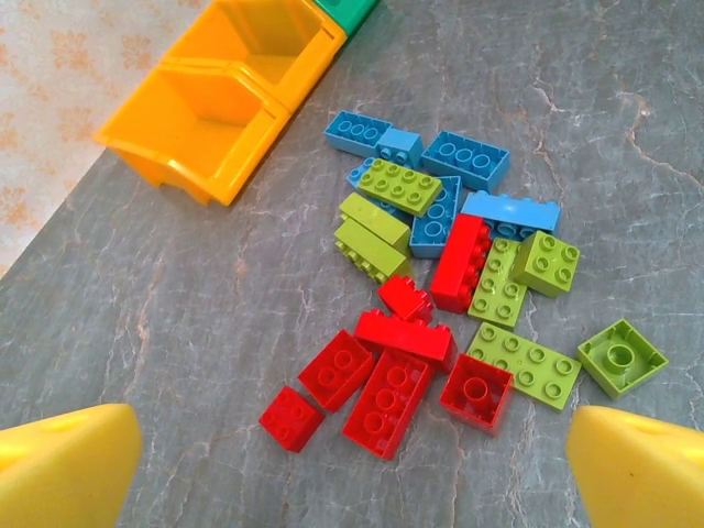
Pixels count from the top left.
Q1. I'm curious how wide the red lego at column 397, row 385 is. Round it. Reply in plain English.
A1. Around 4 cm across.

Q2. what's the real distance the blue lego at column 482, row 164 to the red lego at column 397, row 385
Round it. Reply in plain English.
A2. Looks like 19 cm.

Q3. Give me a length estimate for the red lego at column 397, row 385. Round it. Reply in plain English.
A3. 6 cm.

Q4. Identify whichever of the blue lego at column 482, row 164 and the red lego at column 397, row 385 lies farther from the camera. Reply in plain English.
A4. the blue lego

